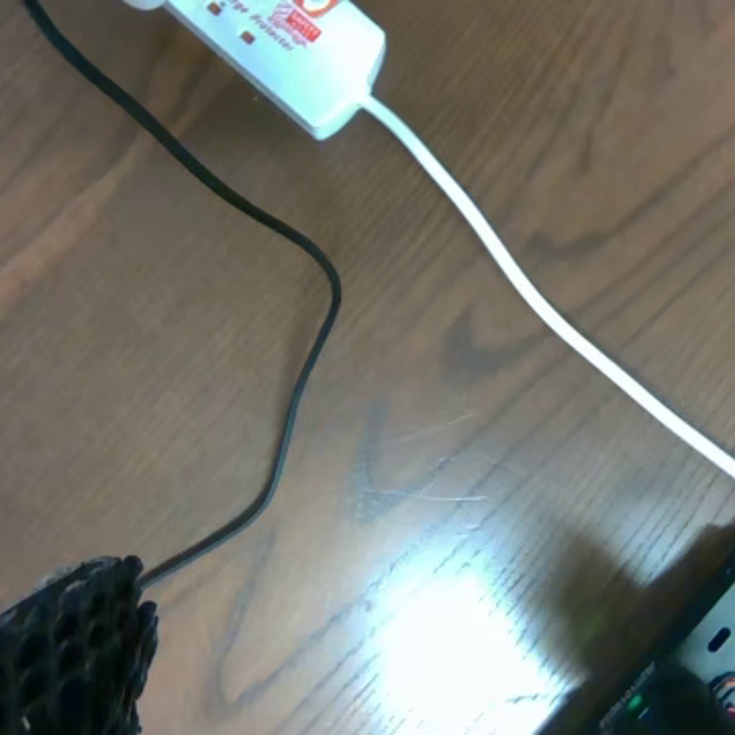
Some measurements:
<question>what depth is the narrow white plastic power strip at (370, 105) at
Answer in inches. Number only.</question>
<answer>14</answer>
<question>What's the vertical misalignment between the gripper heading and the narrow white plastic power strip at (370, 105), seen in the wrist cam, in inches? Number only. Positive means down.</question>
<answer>-2</answer>
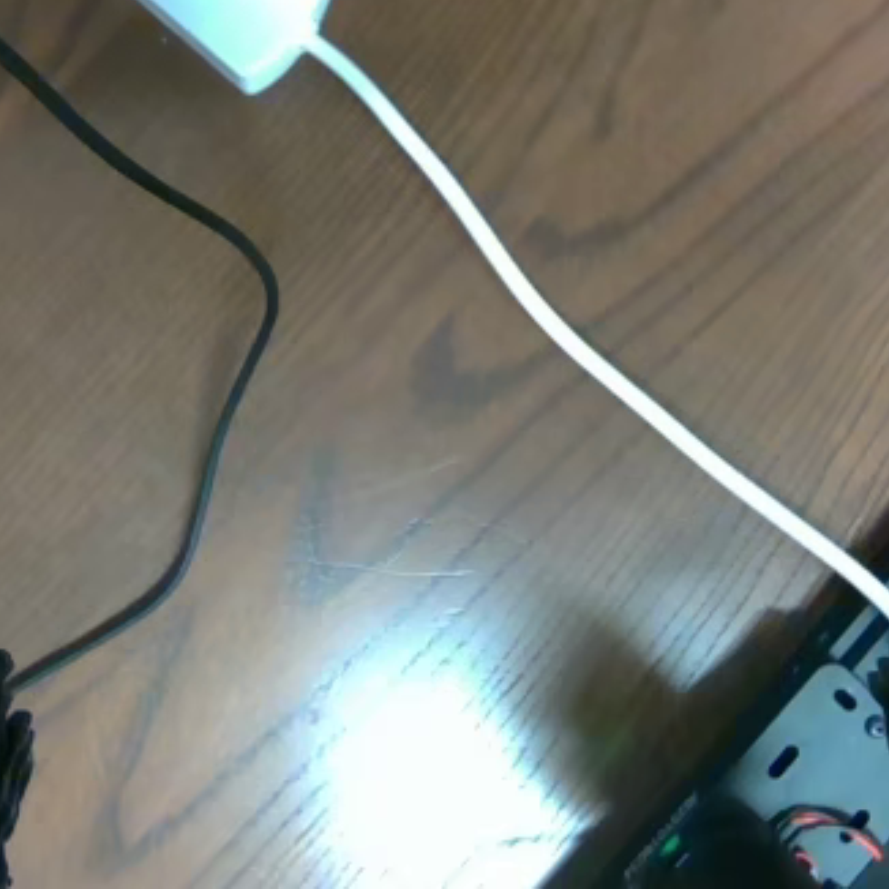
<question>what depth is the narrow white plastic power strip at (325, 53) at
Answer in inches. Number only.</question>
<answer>14</answer>
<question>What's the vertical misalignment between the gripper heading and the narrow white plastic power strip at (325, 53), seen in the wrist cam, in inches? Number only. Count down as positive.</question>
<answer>-2</answer>
